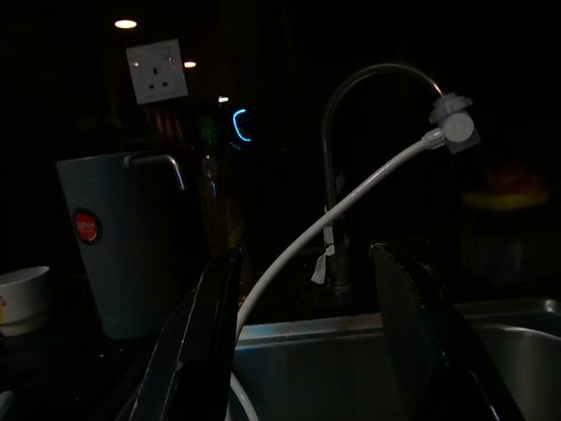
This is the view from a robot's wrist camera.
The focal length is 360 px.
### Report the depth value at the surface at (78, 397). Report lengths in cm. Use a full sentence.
The image puts the surface at (78, 397) at a depth of 36.5 cm.

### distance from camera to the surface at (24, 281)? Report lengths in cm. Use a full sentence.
The image puts the surface at (24, 281) at a depth of 51.6 cm.

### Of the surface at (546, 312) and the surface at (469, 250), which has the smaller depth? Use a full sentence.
When the surface at (546, 312) and the surface at (469, 250) are compared by distance to the camera, the closer is the surface at (546, 312).

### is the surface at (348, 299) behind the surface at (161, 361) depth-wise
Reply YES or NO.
YES.

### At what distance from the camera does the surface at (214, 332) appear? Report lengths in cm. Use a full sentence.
The surface at (214, 332) has a depth from the camera of 7.1 cm.

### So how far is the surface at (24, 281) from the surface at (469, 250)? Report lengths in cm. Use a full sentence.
distance from the surface at (24, 281) to the surface at (469, 250) is roughly 65.4 cm

